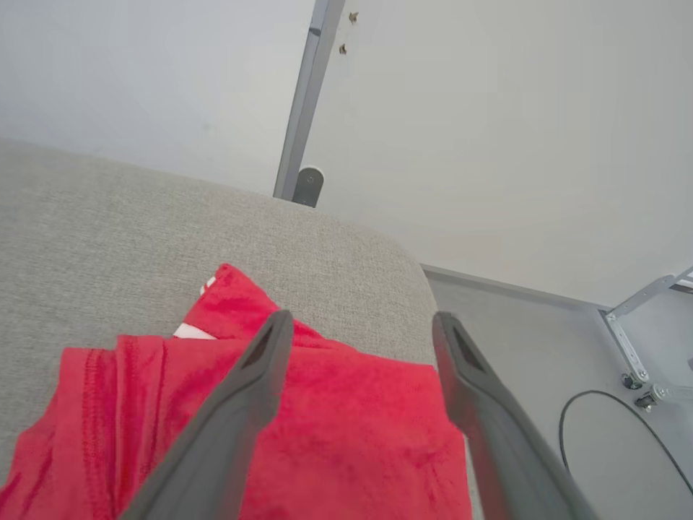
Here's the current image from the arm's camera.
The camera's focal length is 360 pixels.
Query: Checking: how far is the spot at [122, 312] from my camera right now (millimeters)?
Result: 226 millimeters
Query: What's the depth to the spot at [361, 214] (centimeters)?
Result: 64.7 centimeters
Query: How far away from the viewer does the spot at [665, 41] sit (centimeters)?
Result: 45.7 centimeters
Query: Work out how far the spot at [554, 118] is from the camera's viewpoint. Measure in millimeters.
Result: 530 millimeters
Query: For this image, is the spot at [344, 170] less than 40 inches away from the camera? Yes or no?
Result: Yes
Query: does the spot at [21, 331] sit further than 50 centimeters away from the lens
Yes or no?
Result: No
